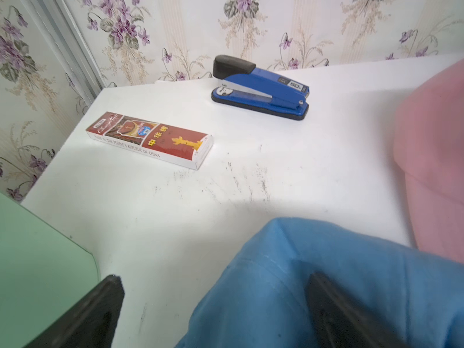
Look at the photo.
Check the distance from my fingertips to the pink cap.
1: 41.6cm
2: 22.2cm
3: 11.8cm
-> 2: 22.2cm
If the end effector travels 20cm straight along where it's pointed, does it stop short of the blue stapler?
1: Yes
2: No
-> 1: Yes
Does the extended centerline of the gripper come within 4cm of the blue stapler?
1: Yes
2: No
-> 2: No
